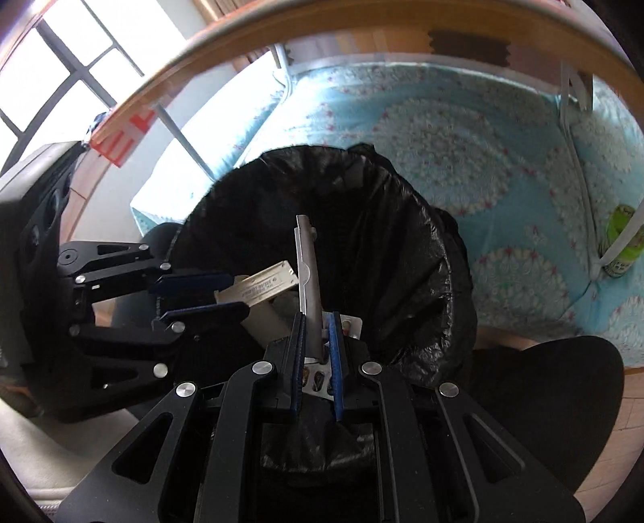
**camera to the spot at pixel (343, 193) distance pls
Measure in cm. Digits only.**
16.8

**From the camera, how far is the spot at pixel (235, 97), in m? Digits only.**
0.606

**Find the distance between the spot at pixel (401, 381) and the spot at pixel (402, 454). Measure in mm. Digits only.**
29

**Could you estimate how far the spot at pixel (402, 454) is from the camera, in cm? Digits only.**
4.4

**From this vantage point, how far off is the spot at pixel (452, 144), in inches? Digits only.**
11.6

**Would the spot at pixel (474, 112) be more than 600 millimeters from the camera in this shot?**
no

